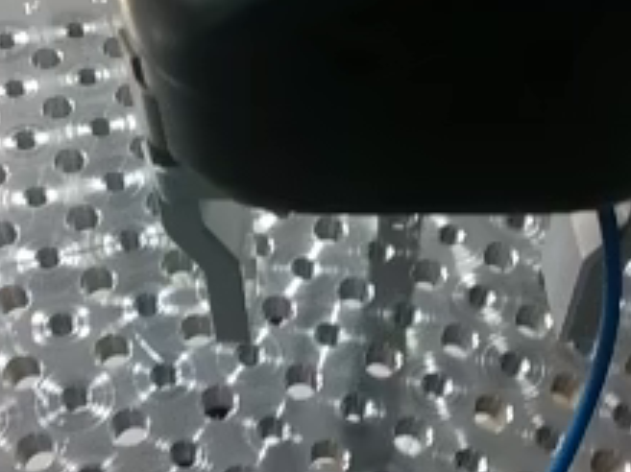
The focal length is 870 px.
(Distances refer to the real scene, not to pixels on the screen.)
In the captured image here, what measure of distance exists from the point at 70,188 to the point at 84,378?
0.186ft

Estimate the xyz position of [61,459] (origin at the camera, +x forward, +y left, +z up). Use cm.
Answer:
(18.8, 5.5, -4.8)

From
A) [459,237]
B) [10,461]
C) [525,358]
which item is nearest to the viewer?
[10,461]

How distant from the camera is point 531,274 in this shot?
223mm

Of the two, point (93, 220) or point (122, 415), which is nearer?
point (122, 415)

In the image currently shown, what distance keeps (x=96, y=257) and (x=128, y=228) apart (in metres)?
0.011

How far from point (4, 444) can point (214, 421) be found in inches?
1.79

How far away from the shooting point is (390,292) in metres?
0.218

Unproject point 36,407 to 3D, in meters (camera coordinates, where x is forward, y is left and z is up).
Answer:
(0.195, 0.062, -0.038)

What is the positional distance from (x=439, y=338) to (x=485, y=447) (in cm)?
2.9

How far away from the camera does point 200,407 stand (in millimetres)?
197

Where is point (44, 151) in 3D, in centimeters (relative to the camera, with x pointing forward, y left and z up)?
(24.0, 7.3, 2.3)

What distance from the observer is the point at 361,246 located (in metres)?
0.226

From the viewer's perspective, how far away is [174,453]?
0.628ft

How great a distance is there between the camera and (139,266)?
0.719 feet

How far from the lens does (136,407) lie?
0.196 metres

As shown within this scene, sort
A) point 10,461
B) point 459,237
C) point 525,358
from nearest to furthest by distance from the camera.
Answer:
point 10,461, point 525,358, point 459,237

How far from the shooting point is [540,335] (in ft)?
0.698

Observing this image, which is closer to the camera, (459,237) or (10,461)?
(10,461)

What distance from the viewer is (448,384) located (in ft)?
0.668

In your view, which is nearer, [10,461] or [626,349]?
[10,461]

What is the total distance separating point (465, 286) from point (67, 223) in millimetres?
103
